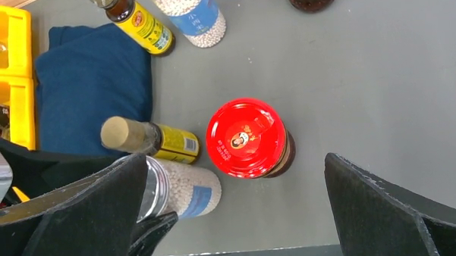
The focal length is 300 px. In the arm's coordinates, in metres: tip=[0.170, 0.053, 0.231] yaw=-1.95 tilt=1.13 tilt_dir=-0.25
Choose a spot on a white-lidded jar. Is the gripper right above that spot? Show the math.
White-lidded jar: at (183, 188)
Spot straight below the gripper: (267, 171)
Gap right in the picture: about -0.085 m
Gap up in the picture: about -0.013 m
Picture right, in the arm's axes = (cos(yaw), sin(yaw)) = (cos(-1.95), sin(-1.95)) = (-0.370, -0.929)
Picture up, in the arm's axes = (-sin(yaw), cos(yaw)) = (0.929, -0.370)
Move = gap right * picture right + gap up * picture up = -0.085 * (-0.370, -0.929) + (-0.013) * (0.929, -0.370) = (0.019, 0.084) m
Goal = tip + move = (0.170, 0.053) + (0.019, 0.084) = (0.189, 0.137) m
Distance to move = sqrt(0.019^2 + 0.084^2) = 0.086 m
Lined up (within 0.02 m)? 0.086 >= 0.02, so no
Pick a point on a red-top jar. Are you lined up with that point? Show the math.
Red-top jar: at (250, 142)
Spot straight below the gripper: (267, 171)
Gap right in the picture: about -0.011 m
Gap up in the picture: about 0.022 m
Picture right, in the arm's axes = (cos(yaw), sin(yaw)) = (cos(-1.95), sin(-1.95)) = (-0.370, -0.929)
Picture up, in the arm's axes = (-sin(yaw), cos(yaw)) = (0.929, -0.370)
Move = gap right * picture right + gap up * picture up = -0.011 * (-0.370, -0.929) + 0.022 * (0.929, -0.370) = (0.025, 0.002) m
Goal = tip + move = (0.170, 0.053) + (0.025, 0.002) = (0.195, 0.055) m
Distance to move = sqrt(0.025^2 + 0.002^2) = 0.025 m
Lined up (within 0.02 m)? 0.025 >= 0.02, so no
